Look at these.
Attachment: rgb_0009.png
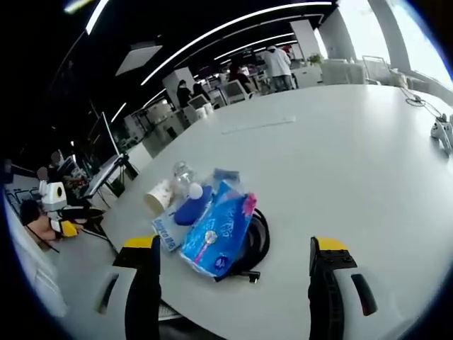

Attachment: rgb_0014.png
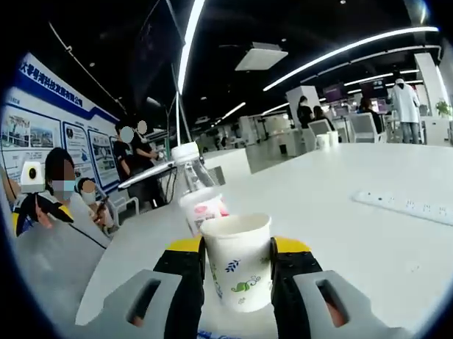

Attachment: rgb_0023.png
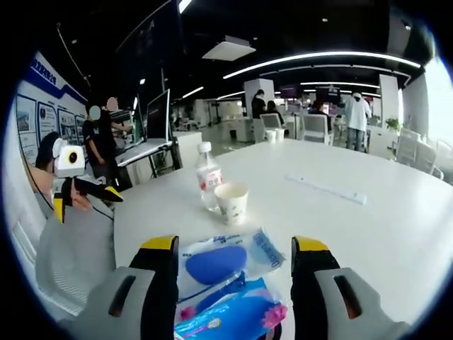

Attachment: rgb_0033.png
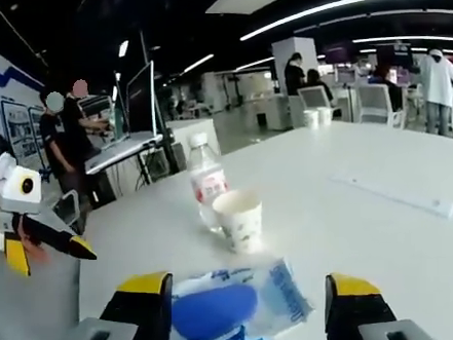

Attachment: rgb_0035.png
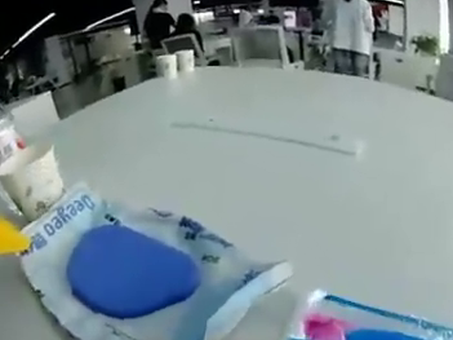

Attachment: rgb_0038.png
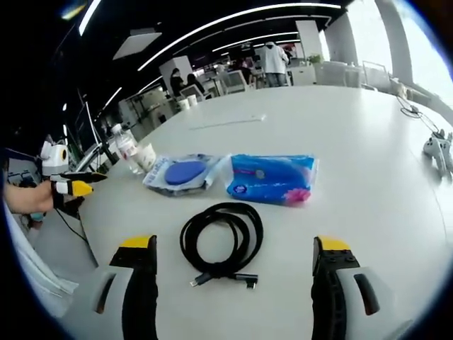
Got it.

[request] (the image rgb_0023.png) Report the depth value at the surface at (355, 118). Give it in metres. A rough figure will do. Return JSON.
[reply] {"answer_m": 1.74}
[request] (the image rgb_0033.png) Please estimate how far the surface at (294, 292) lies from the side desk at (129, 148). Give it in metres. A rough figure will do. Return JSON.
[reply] {"answer_m": 0.59}
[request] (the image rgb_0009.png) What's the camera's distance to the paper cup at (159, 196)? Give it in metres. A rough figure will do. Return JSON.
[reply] {"answer_m": 0.31}
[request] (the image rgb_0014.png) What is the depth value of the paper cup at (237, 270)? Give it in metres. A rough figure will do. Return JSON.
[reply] {"answer_m": 0.09}
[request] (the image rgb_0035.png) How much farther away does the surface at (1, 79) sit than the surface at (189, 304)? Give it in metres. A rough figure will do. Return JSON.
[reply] {"answer_m": 3.38}
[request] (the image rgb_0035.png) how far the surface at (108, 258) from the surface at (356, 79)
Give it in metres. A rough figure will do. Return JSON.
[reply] {"answer_m": 0.84}
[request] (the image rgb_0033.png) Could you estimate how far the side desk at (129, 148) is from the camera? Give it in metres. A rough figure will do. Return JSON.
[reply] {"answer_m": 0.61}
